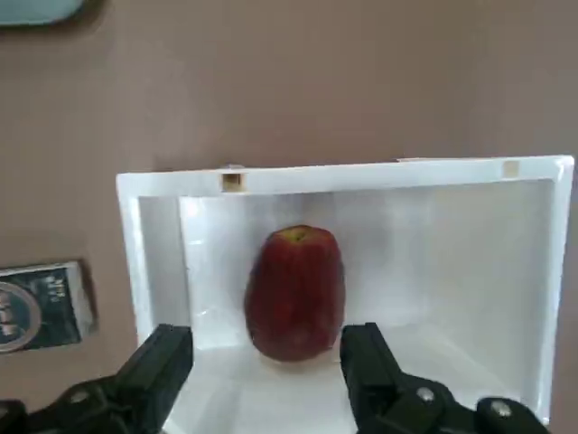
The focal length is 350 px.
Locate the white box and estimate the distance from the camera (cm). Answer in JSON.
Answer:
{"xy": [144, 261], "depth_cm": 19.5}

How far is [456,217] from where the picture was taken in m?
0.253

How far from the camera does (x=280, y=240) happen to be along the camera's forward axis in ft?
0.720

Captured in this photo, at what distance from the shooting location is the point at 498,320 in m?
0.218

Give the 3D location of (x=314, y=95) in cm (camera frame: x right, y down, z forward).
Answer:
(1.7, -9.1, 25.4)

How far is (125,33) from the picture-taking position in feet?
0.753

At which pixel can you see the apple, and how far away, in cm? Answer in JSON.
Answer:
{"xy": [295, 295], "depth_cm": 20.7}

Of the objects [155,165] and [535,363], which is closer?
[535,363]

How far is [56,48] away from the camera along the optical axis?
0.739 ft

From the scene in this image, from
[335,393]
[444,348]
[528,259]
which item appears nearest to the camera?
[528,259]

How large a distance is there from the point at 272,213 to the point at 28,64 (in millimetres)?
187

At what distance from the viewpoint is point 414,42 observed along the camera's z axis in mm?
259

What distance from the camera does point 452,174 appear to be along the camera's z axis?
0.162 meters

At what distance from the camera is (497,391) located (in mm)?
212

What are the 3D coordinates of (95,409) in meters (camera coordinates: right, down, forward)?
(-0.049, 0.047, 0.086)

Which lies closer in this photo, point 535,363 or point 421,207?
point 535,363

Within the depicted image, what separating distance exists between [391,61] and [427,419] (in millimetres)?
246

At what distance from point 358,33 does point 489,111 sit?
0.400ft

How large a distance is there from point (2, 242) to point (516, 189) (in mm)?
332
